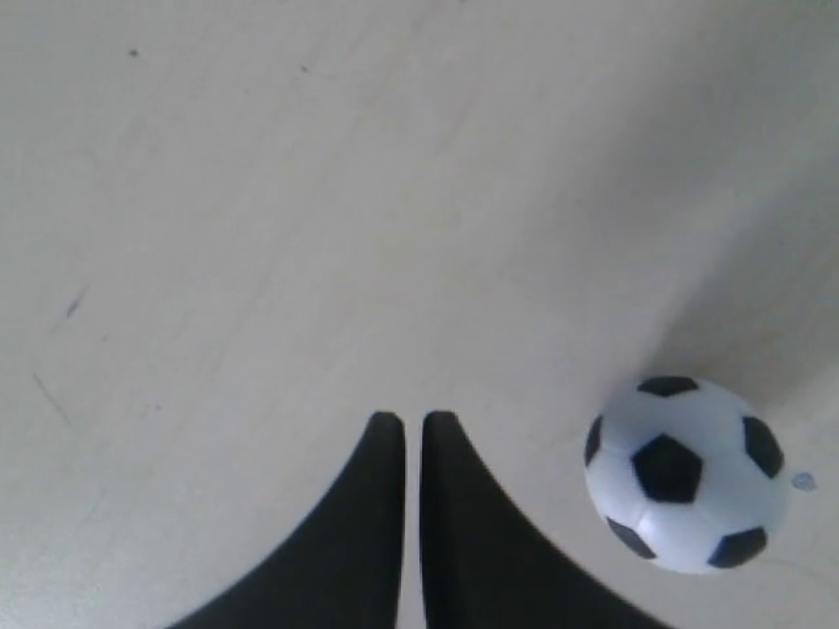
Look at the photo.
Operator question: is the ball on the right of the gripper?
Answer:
yes
